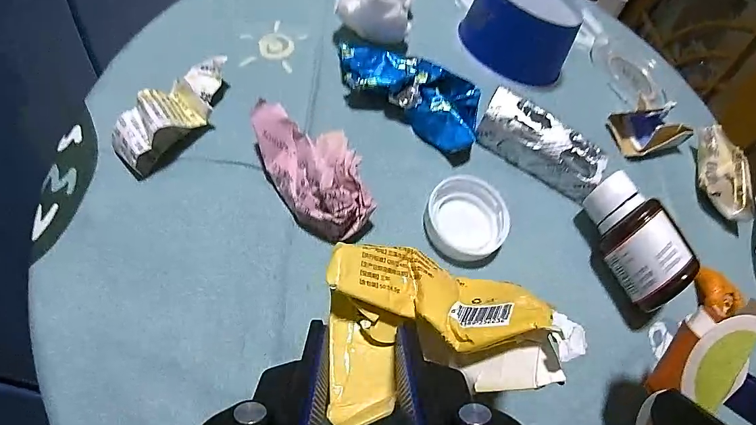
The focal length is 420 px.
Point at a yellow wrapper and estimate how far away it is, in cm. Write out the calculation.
Position in the image: (473, 314)
Edges: (329, 263), (526, 332)
Apparent span = sqrt((526 - 329)**2 + (332 - 263)**2) = 209 px
True span ~ 6.0 cm
Depth = focal length * true span / apparent span = 420 * 6.0 / 209 = 12.1 cm
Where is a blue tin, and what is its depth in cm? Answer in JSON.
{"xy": [523, 24], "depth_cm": 21.5}
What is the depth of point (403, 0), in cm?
23.4
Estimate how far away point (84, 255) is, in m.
0.16
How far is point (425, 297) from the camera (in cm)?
11.5
